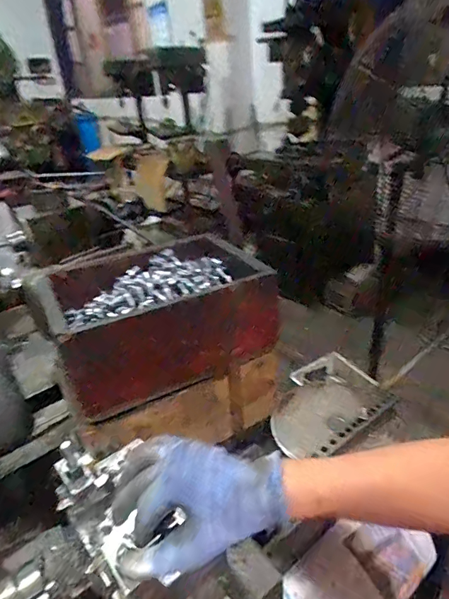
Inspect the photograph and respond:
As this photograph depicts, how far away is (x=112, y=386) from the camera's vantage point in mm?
664

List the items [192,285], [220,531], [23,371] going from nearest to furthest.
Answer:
[220,531], [192,285], [23,371]

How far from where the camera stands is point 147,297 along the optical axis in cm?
69.9

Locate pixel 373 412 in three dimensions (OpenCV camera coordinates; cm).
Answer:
(21.8, 16.5, 61.1)

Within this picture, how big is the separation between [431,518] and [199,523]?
7.53 inches

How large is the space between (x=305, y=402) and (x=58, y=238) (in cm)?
93.8

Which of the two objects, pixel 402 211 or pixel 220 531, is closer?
pixel 220 531

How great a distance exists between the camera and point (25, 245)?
1.233 meters

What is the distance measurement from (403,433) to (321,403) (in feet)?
0.413

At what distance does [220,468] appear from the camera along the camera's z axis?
32.7 cm

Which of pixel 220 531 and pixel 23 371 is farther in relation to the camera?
pixel 23 371

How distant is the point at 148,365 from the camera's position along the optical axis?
66.1 centimetres

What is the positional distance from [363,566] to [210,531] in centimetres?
36.3

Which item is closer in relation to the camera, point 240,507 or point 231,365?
point 240,507

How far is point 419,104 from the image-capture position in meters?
0.315

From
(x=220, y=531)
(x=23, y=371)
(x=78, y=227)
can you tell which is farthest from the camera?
(x=78, y=227)

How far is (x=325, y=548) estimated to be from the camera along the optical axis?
55.0cm

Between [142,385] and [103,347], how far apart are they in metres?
0.087

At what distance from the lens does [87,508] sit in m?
0.455

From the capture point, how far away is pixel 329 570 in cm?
53.6

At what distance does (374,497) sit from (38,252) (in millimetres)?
1171

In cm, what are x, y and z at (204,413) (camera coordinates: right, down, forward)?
(-3.4, 19.6, 71.2)

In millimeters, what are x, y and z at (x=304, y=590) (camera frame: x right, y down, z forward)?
(100, 362, 518)
